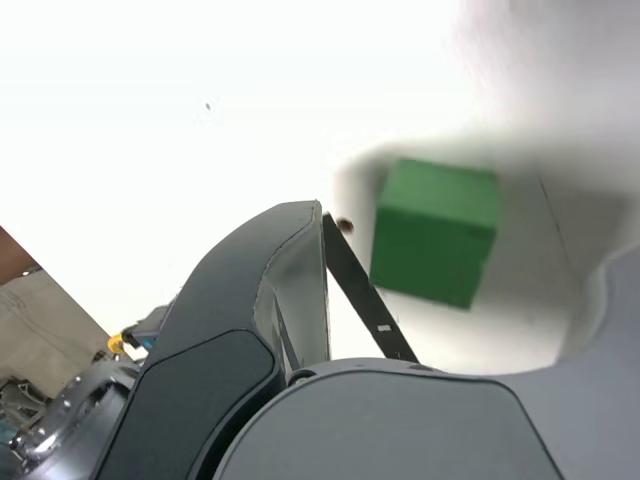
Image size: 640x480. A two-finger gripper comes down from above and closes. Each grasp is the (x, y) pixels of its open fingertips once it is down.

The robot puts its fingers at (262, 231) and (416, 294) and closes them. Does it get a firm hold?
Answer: No

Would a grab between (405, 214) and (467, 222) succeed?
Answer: No

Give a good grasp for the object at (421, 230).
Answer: [[362, 208], [518, 229]]

